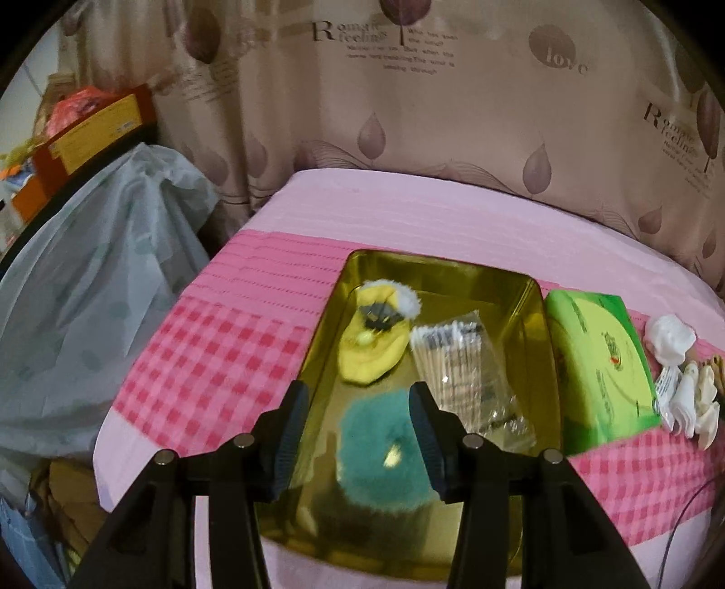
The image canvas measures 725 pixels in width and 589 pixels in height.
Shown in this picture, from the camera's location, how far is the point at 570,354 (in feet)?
0.513

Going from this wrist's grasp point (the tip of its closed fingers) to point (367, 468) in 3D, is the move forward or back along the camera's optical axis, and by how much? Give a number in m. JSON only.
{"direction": "forward", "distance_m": 0.023}

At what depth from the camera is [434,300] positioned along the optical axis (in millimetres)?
262

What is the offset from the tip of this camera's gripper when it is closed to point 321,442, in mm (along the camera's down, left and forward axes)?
(62, 27, 58)

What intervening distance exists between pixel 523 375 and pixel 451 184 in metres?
0.346

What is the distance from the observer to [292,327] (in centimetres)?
25.7

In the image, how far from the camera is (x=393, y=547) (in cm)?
13.6

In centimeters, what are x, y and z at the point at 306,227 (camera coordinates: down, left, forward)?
(-11.4, 6.9, 35.9)

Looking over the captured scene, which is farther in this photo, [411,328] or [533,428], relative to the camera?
[411,328]

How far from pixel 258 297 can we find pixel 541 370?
277 mm

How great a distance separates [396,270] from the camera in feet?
0.832

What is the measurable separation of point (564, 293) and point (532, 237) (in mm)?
188

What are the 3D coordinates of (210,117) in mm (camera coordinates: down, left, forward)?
(-350, 264, 357)

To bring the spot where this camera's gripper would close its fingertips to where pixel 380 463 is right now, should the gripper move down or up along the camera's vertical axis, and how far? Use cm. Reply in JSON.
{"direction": "down", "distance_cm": 5.9}

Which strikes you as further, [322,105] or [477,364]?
[322,105]

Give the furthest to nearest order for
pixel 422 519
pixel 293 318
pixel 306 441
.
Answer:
1. pixel 293 318
2. pixel 306 441
3. pixel 422 519

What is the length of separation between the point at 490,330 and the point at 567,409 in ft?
0.356

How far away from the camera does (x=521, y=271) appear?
28.9 cm

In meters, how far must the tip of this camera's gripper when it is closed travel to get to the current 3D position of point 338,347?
0.101

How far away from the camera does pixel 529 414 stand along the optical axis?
7.03 inches

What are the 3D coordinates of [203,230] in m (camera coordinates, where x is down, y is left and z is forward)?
(-0.255, 0.487, 0.753)

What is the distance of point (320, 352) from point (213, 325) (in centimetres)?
13.6

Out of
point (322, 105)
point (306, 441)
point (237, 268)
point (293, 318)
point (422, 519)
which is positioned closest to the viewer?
point (422, 519)

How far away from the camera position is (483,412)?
7.05 inches

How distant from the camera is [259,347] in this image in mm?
244

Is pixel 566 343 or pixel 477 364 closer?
pixel 566 343

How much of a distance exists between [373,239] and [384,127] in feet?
0.766
